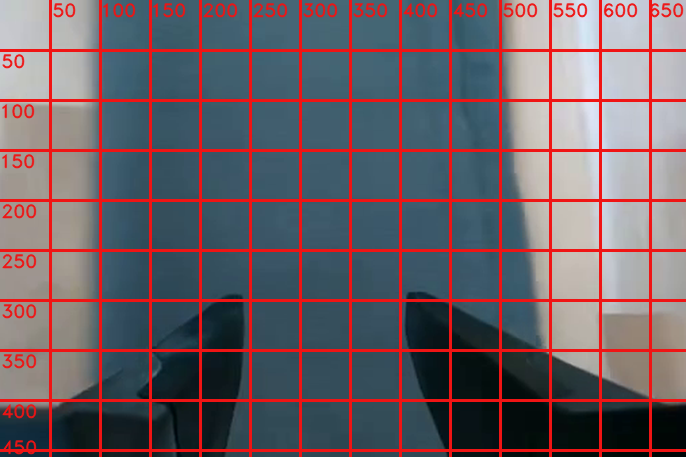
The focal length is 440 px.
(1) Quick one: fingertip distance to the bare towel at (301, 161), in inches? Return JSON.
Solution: {"estimate_in": 3.7}
